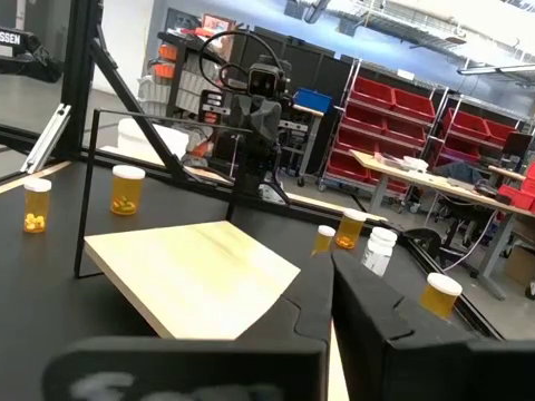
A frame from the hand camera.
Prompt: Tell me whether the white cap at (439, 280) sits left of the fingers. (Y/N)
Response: N

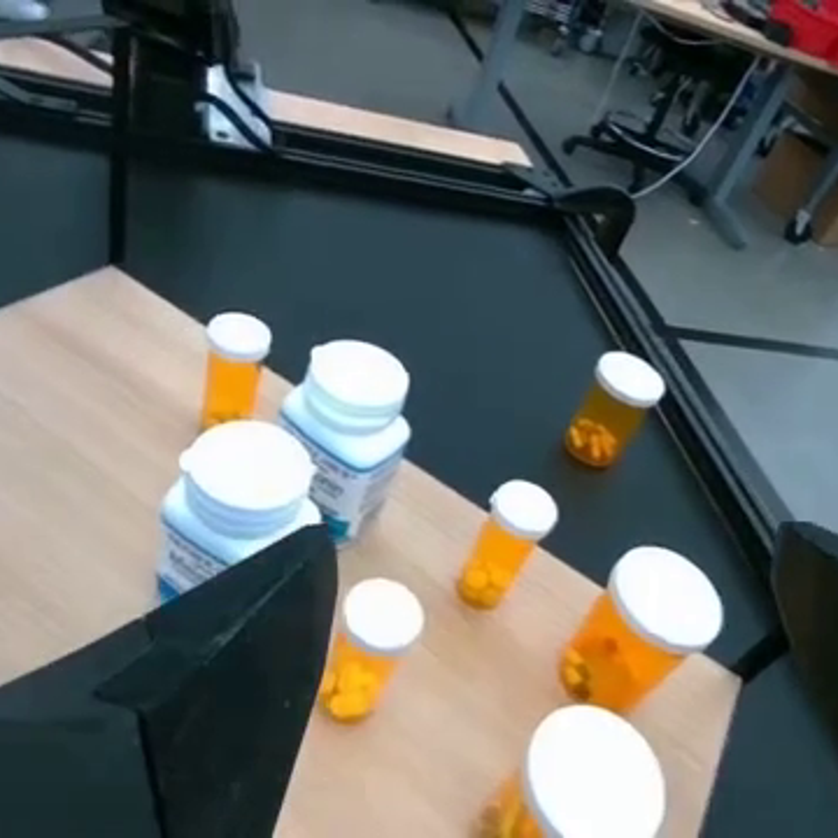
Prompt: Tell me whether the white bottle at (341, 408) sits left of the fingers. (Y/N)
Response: Y

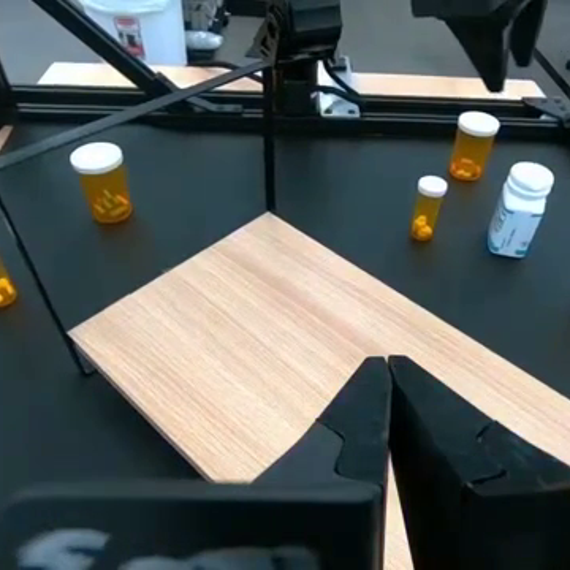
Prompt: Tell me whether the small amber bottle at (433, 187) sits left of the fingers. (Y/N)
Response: N

